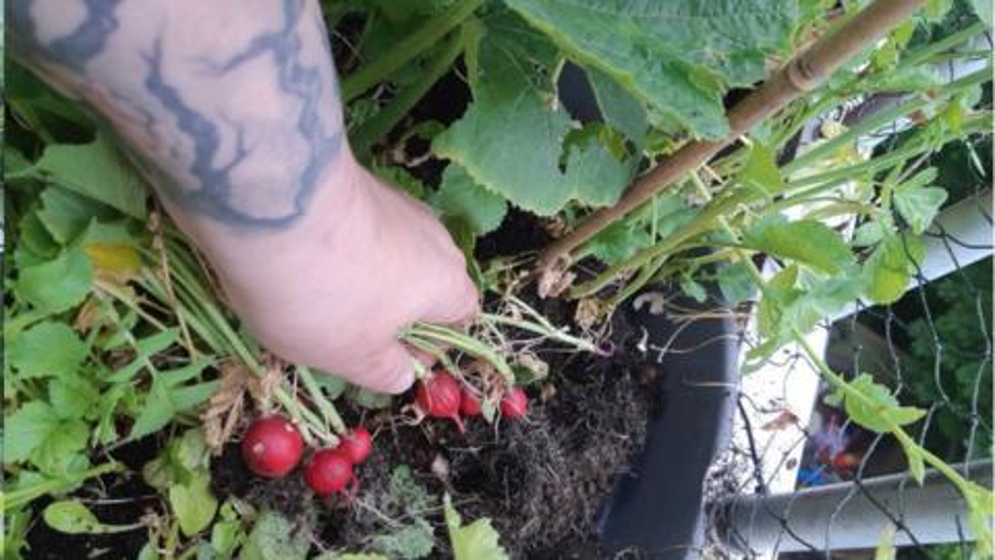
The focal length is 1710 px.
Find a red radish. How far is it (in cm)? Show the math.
Pixel: (272, 446)
Edge pixels: (266, 476), (278, 415)
Size in pixels = √((278 − 266)² + (476 − 415)²) = 62 px
True size ≈ 2.6 cm
Depth = focal length × true size / size in pixels = 1710 × 2.6 / 62 = 71.7 cm
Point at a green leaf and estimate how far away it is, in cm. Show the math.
Pixel: (527, 131)
Edge pixels: (481, 42), (589, 204)
Size in pixels = √((589 − 481)² + (204 − 42)²) = 195 px
True size ≈ 7.8 cm
Depth = focal length × true size / size in pixels = 1710 × 7.8 / 195 = 68.4 cm
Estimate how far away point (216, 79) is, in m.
0.58
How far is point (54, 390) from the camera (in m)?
0.67
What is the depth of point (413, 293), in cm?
69.7
